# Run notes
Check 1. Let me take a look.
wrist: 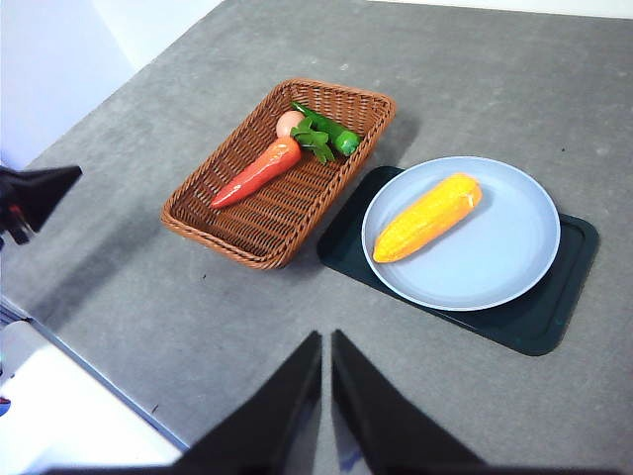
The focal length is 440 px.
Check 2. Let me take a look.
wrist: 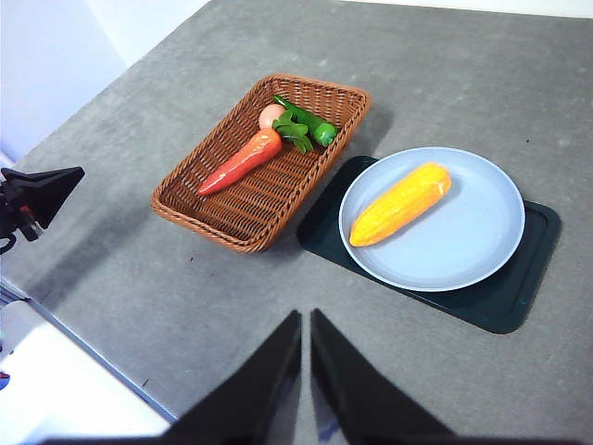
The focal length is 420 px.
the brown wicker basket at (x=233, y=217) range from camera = 56 cm
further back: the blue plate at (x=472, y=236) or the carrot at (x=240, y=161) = the carrot
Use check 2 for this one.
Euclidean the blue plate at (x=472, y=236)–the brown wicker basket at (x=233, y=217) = 30 cm
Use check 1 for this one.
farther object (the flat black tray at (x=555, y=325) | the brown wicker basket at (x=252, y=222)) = the brown wicker basket
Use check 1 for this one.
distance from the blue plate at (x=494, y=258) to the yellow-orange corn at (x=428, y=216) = 8 cm
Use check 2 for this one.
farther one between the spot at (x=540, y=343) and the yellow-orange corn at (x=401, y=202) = the yellow-orange corn at (x=401, y=202)
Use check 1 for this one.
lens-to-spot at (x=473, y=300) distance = 44 cm
